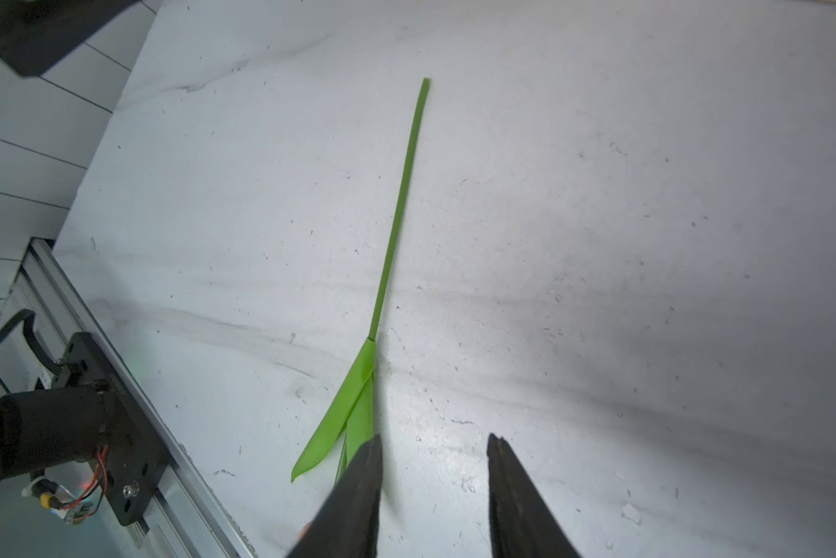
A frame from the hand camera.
Q: What's the camera depth reading for the green stem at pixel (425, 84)?
A: That's 9 inches.
Q: Work out whether, in its camera frame, the gripper shifts up or down to point straight at the green stem.
A: Direction: up.
